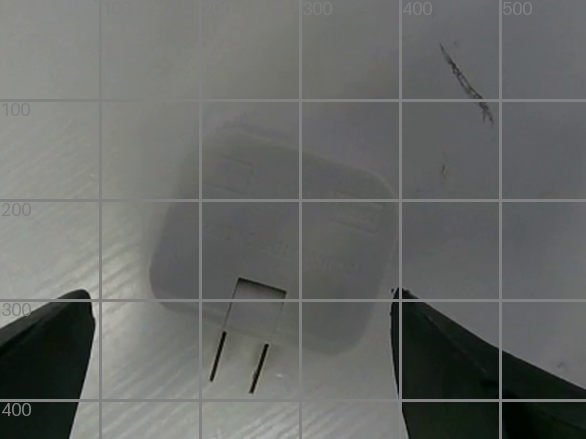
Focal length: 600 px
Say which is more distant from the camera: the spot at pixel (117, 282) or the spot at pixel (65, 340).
It's the spot at pixel (117, 282).
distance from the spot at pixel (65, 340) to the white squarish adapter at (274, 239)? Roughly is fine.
approx 7 cm
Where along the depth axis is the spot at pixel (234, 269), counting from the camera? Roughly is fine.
About 18 cm from the camera.
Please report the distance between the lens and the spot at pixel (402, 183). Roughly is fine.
Its depth is about 18 cm.
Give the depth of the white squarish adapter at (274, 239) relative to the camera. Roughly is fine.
Maybe 18 cm.
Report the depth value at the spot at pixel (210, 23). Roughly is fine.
Roughly 17 cm from the viewpoint.
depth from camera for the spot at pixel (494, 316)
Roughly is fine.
Around 19 cm.
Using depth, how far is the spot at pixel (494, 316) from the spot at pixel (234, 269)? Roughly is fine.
Straight line: 8 cm.
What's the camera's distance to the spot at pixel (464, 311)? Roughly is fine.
Its depth is about 19 cm.
